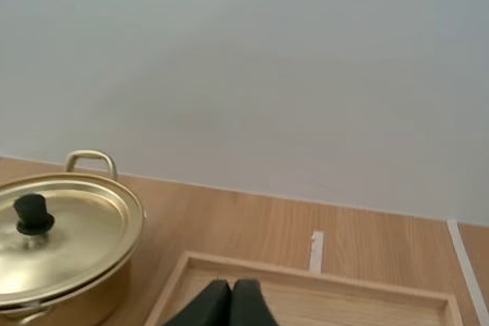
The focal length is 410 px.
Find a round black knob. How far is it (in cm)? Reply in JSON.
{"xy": [35, 222], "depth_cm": 32.8}
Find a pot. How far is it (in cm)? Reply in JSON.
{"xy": [35, 251], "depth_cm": 31.6}
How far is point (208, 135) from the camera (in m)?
0.503
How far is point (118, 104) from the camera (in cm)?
49.7
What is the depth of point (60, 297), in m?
0.290
